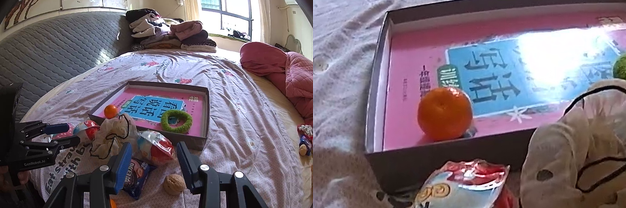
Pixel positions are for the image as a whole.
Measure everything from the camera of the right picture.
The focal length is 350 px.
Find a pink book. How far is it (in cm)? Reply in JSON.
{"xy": [414, 73], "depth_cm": 31.4}
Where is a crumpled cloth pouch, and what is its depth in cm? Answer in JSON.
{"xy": [595, 175], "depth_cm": 18.6}
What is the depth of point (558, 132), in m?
0.184
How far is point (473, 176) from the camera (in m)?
0.164
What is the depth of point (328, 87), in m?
0.298
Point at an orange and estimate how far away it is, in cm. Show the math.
Location: (445, 113)
Edge pixels: (417, 117), (472, 109)
Size in pixels = sqrt((472 - 417)**2 + (117 - 109)**2) = 56 px
True size ~ 3.8 cm
Depth = focal length * true size / size in pixels = 350 * 3.8 / 56 = 23.8 cm
